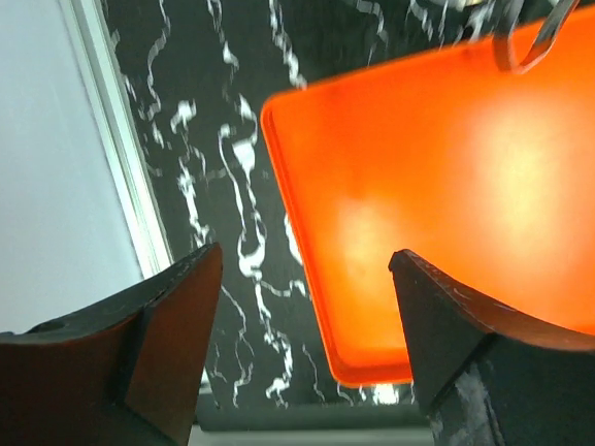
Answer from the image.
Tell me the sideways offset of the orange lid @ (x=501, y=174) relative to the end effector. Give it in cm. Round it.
Should be 11 cm to the right.
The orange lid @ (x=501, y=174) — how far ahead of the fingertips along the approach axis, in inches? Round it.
Close to 3 in.
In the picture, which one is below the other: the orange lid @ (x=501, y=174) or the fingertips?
In the picture, the fingertips are below the orange lid @ (x=501, y=174).
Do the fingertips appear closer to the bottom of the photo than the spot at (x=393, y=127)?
Yes.
